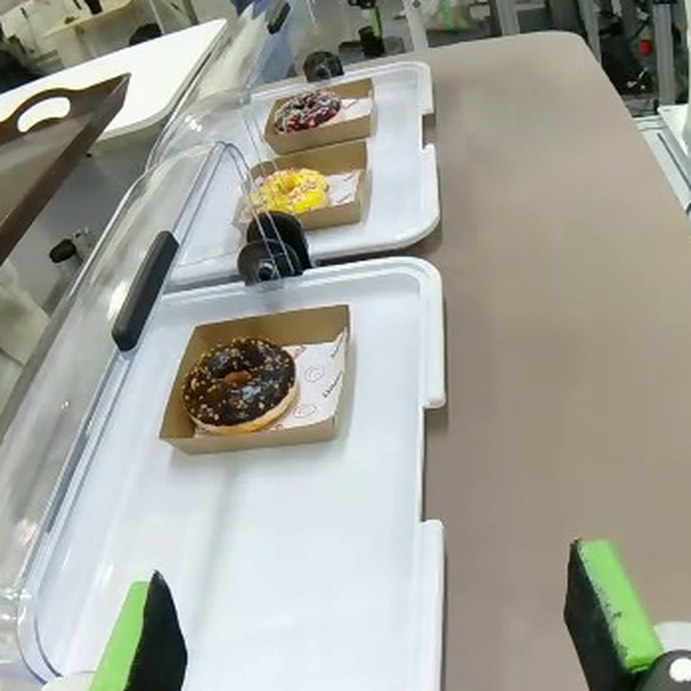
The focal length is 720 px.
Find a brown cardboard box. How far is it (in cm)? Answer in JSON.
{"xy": [309, 325], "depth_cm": 60.6}
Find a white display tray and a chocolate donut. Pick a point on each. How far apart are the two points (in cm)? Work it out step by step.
White display tray: pixel (401, 216), depth: about 70.7 cm
Chocolate donut: pixel (241, 383), depth: about 56.4 cm
Gap across the image: about 21.9 cm
Depth gap = 70.7 - 56.4 = 14.3 cm
Distance = sqrt(gap across the image^2 + depth gap^2) = sqrt(21.9^2 + 14.3^2) = 26.2 cm
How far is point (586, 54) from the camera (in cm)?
90.9
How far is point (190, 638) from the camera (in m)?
0.440
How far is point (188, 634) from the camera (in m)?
0.443
